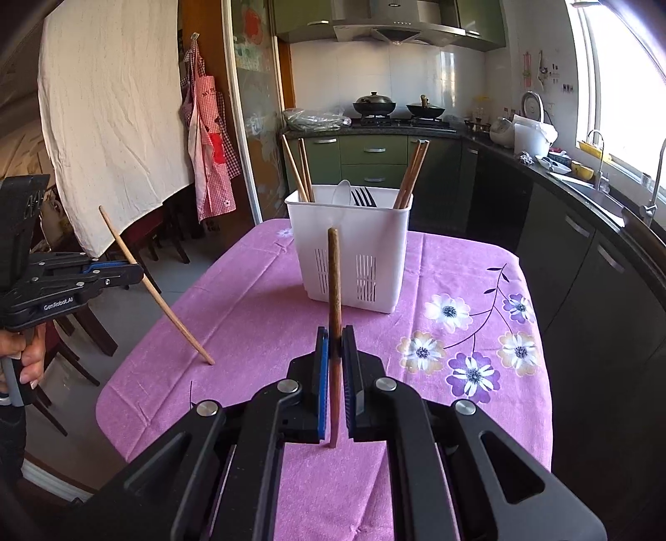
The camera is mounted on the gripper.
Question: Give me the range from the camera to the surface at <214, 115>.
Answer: Somewhere near 39.5 inches.

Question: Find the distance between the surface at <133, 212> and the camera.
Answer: Roughly 31.7 inches.

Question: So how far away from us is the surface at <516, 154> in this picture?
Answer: 37.4 inches or so.

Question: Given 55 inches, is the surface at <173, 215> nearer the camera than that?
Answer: nope

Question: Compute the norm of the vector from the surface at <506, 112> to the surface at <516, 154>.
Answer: I'd say 30.2 inches.

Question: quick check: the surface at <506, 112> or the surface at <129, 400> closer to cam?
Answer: The surface at <129, 400>, it seems.

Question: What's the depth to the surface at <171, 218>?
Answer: It's 68.4 inches away.

